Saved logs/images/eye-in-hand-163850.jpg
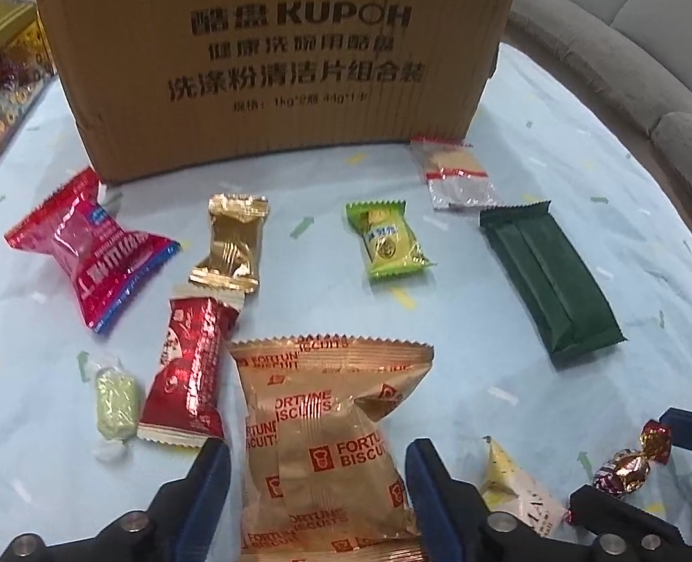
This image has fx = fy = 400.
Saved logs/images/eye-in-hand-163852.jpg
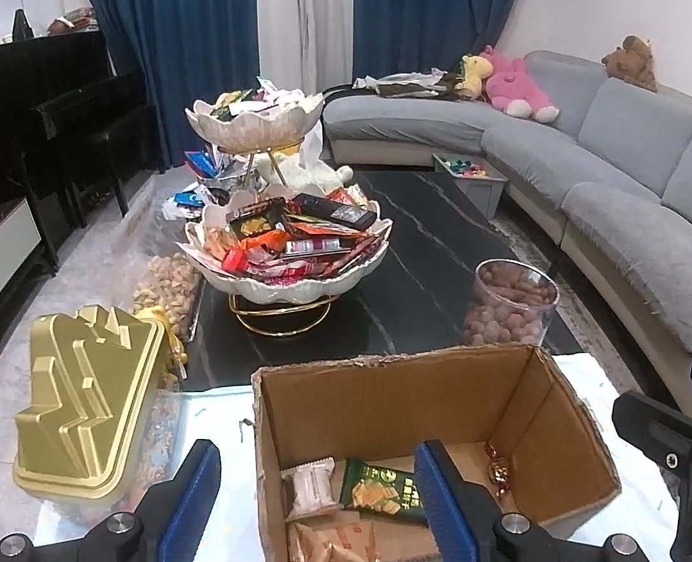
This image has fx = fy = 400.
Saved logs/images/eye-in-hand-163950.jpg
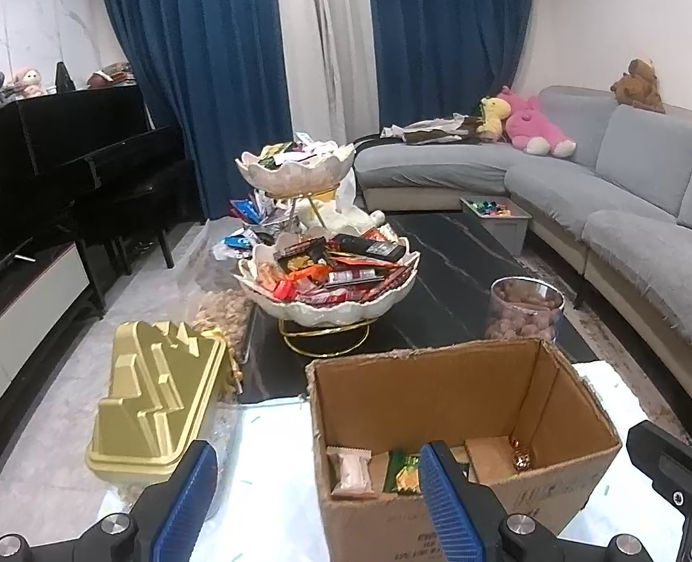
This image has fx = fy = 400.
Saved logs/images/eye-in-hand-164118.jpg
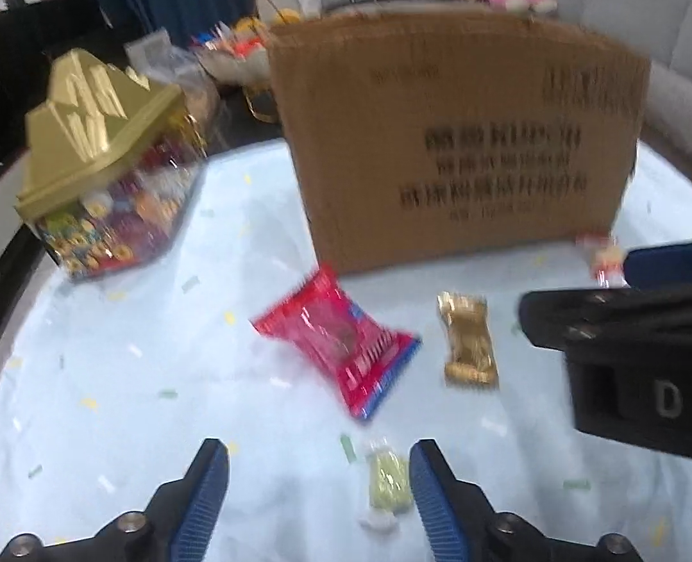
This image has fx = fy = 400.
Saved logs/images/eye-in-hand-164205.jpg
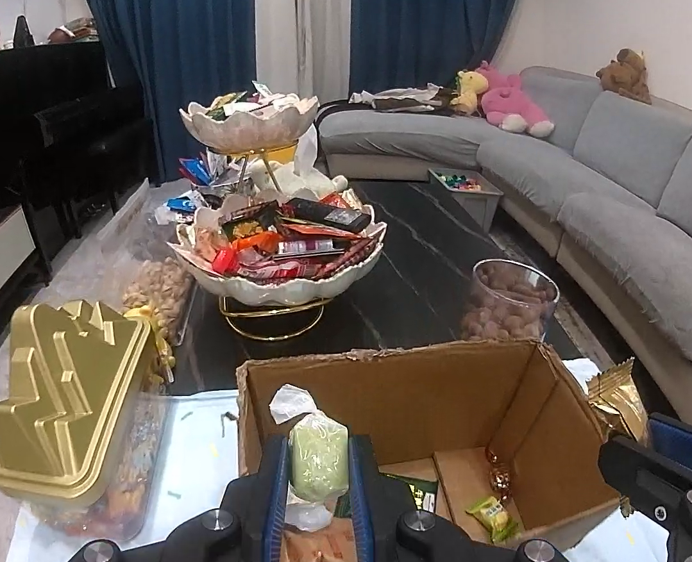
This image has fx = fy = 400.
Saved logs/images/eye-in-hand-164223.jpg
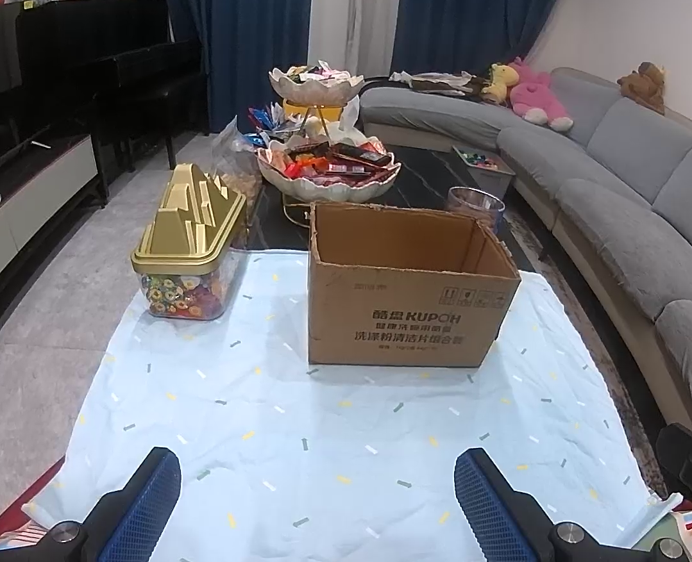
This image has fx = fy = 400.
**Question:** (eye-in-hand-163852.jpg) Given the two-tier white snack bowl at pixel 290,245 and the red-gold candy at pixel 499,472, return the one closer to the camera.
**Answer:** the red-gold candy

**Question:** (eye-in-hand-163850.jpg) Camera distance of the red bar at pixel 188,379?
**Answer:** 125 mm

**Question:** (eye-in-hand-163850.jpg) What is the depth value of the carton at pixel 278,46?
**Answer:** 164 mm

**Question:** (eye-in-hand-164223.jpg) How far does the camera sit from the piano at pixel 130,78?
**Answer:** 1474 mm

